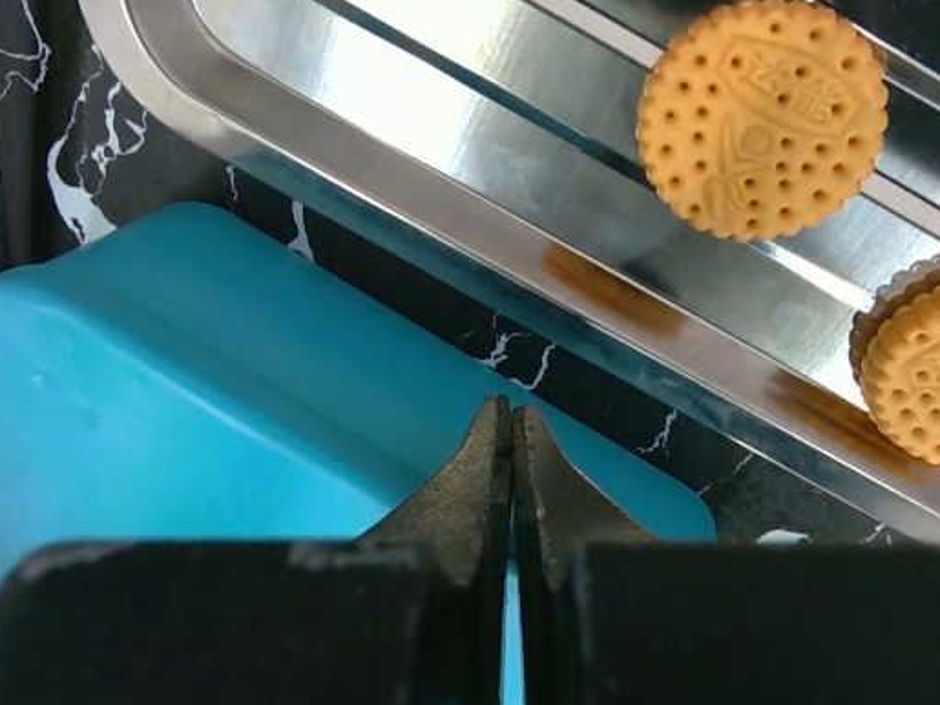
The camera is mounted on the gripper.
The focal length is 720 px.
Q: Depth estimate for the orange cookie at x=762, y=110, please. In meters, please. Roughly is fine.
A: 0.14 m
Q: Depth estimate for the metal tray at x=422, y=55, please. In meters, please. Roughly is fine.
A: 0.16 m
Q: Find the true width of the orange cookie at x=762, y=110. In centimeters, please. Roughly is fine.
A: 5 cm
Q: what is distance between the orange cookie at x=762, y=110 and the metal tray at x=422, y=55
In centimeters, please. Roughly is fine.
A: 7 cm
